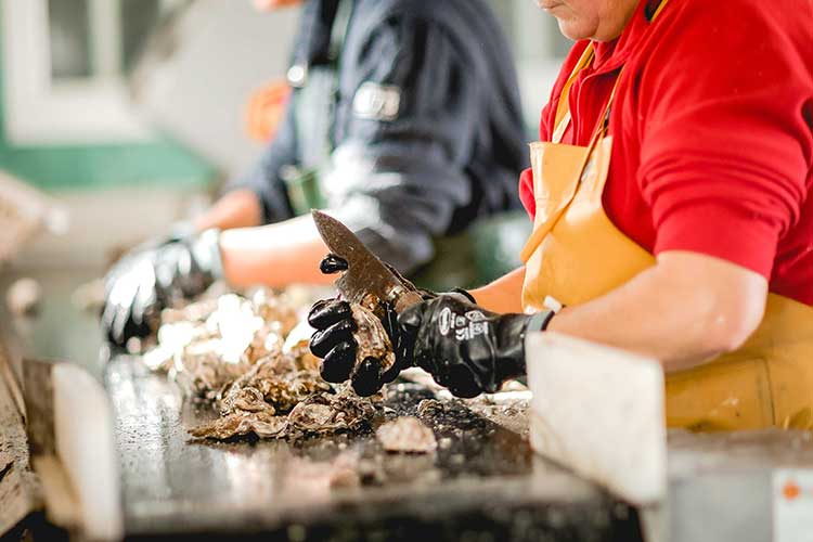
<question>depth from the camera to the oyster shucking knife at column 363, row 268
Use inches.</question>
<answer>Depth: 72 inches.</answer>
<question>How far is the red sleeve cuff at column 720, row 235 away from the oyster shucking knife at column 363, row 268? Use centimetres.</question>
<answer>~47 centimetres</answer>
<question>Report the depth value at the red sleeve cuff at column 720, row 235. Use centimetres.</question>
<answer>Looks like 150 centimetres.</answer>
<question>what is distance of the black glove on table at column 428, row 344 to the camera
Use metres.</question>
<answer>The depth is 1.68 metres.</answer>
